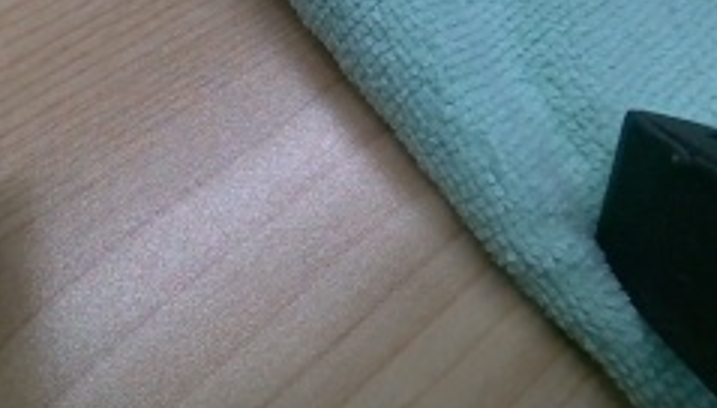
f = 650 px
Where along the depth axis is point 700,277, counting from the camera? 3.2 in.
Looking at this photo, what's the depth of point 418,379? The camera is 3.8 in from point 418,379.
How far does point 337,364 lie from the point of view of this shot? That's 3.7 in.
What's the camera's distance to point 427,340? I'd estimate 3.8 in.
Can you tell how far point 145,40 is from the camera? Depth: 4.1 in.
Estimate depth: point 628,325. That's 3.6 in.
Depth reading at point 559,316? Looks like 3.7 in.
